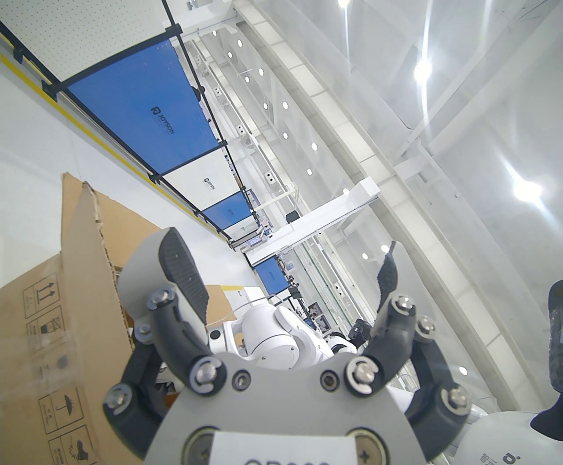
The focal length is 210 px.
How far from the camera would you say the surface at (459, 162) is (m)? Round it.
Answer: Approximately 6.6 meters.
What is the depth value of the surface at (208, 211) (m)? Round it.
Answer: Approximately 4.5 meters.
From this vantage point, how far off is the surface at (151, 209) (m)? Round it.
Answer: Approximately 2.4 meters.
Looking at this photo, what's the depth of the surface at (429, 90) (m)? Round it.
Answer: Approximately 6.2 meters.
Distance from camera to the surface at (454, 136): does it exceed 3 meters? Reply YES or NO.
Answer: YES.
What's the camera depth reading for the surface at (420, 61) (m)? Round it.
Answer: Approximately 5.9 meters.
More than 10 meters between the camera and the surface at (459, 64)? Reply YES or NO.
Answer: NO.
